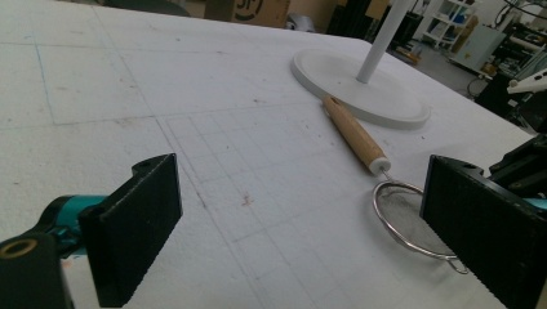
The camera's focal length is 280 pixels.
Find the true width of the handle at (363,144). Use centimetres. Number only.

2.0

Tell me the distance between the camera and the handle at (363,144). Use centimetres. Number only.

24.9

